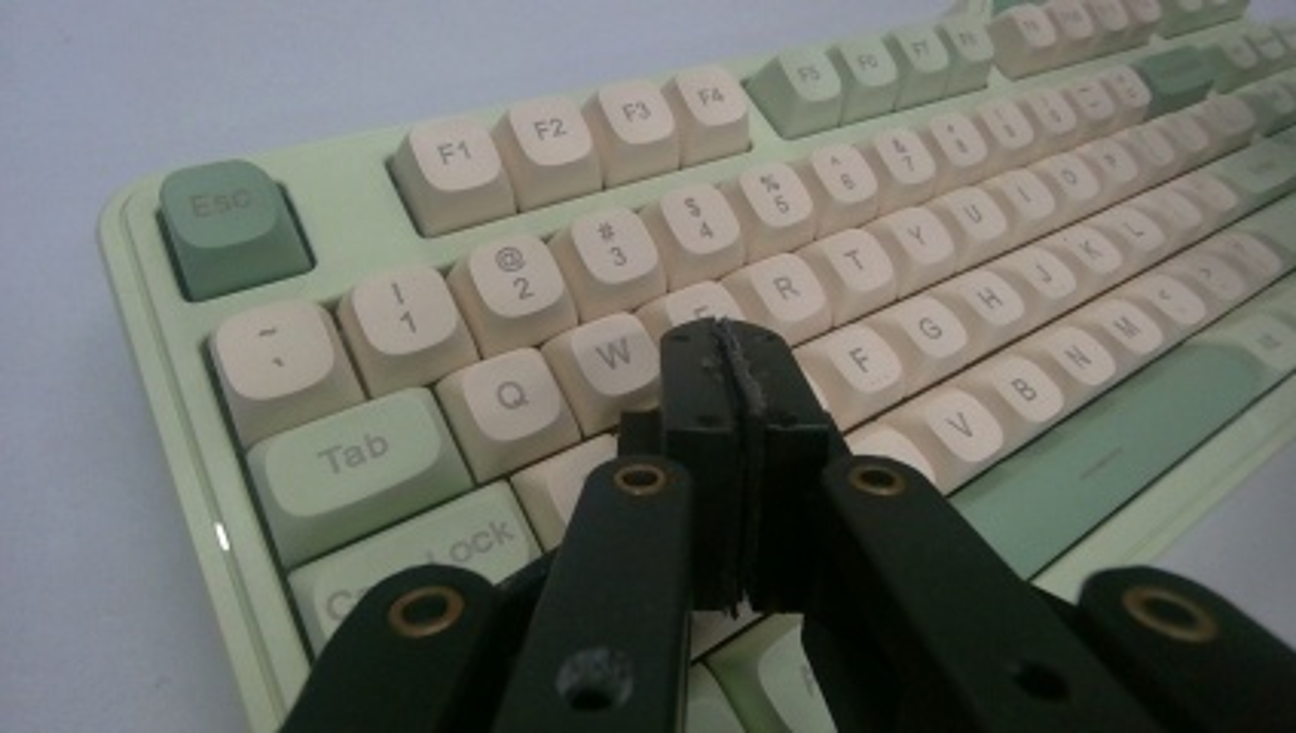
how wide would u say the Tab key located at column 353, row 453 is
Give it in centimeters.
1.7 centimeters
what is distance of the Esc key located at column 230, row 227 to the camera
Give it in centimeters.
10.1 centimeters
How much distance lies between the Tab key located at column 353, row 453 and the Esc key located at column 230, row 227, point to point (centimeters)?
4.1 centimeters
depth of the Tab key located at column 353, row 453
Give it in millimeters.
92 millimeters
